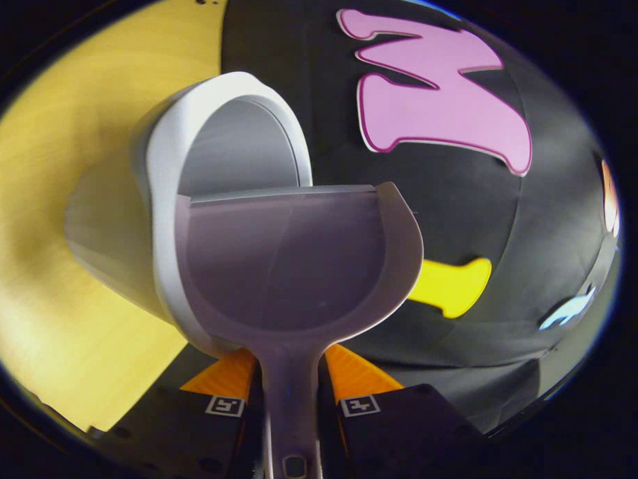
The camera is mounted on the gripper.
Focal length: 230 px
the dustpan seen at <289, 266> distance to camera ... 15 centimetres
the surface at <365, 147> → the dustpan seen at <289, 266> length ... 29 centimetres
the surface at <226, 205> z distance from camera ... 16 centimetres
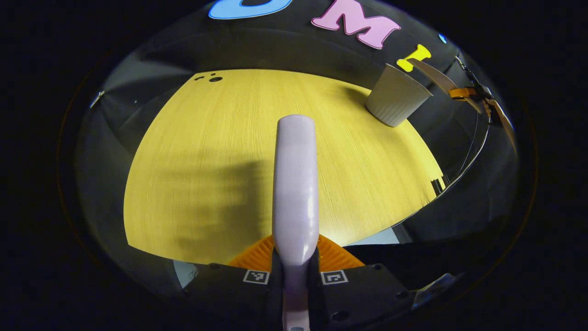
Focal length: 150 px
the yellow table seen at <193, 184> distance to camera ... 20 centimetres
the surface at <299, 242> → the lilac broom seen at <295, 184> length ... 5 centimetres
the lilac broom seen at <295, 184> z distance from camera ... 11 centimetres
